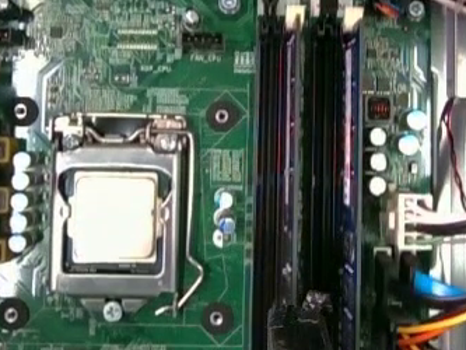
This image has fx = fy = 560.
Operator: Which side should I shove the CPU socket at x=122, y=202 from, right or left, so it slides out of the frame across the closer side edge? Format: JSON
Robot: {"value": "right"}
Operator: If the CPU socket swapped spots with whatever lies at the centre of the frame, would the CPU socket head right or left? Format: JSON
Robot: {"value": "right"}
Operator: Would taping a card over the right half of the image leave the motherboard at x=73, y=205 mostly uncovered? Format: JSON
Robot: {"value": "yes"}
